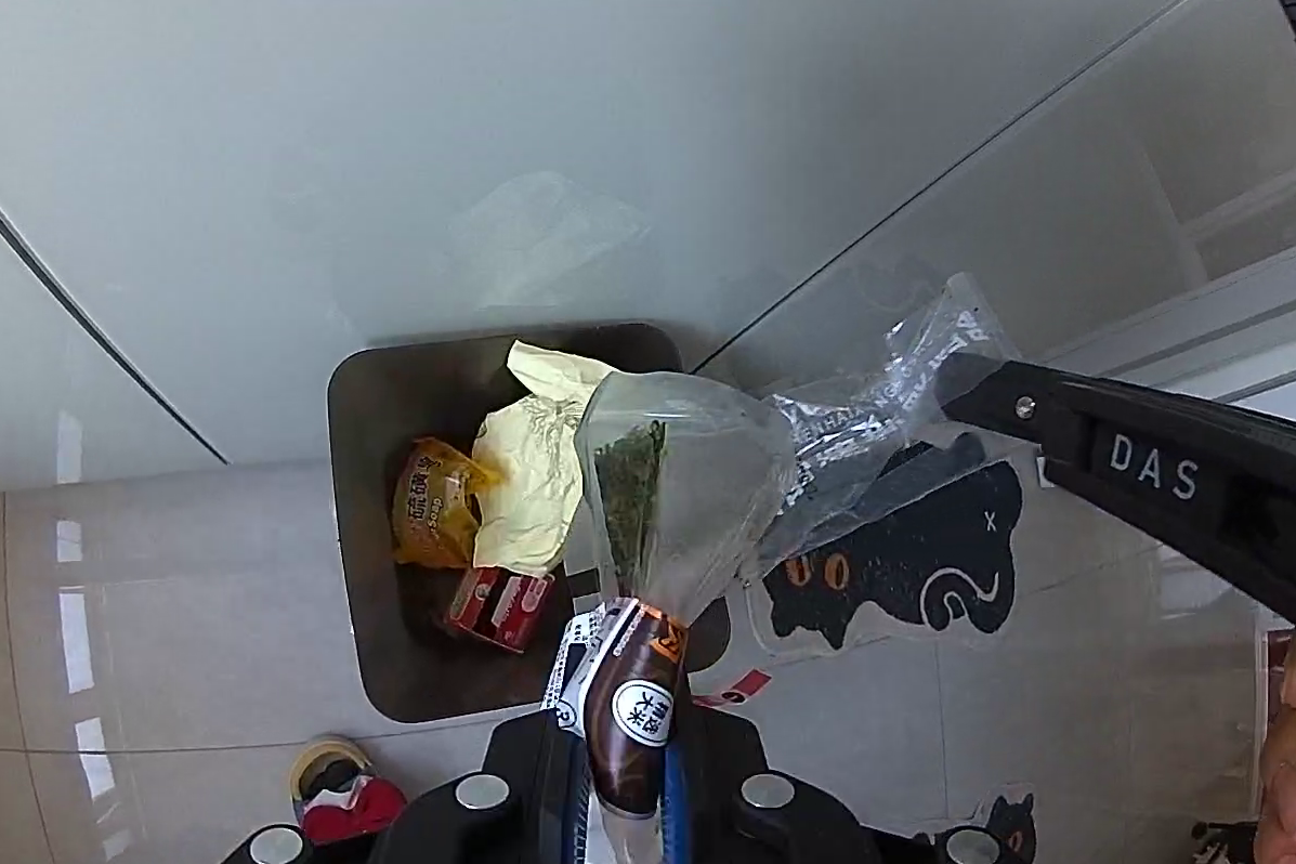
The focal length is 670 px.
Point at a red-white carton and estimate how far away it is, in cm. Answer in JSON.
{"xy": [502, 610], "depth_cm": 43.0}
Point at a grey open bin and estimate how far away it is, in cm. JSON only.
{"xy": [365, 557], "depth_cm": 31.8}
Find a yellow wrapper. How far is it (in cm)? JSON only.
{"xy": [435, 502], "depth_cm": 41.1}
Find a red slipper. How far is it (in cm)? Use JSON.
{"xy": [328, 761], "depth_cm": 57.9}
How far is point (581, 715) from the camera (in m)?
0.096
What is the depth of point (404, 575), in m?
0.433
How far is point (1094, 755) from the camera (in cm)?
99.0
